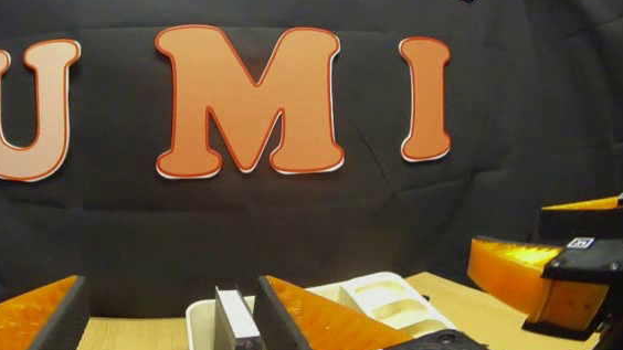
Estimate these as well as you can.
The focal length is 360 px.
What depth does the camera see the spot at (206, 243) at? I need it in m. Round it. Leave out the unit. 0.70
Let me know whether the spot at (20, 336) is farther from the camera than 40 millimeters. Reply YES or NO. YES
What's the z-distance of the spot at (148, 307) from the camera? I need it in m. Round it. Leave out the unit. 0.70
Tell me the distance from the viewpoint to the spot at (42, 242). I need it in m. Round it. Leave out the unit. 0.58
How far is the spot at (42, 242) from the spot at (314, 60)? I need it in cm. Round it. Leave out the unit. 73
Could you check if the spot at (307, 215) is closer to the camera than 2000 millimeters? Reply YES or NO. YES
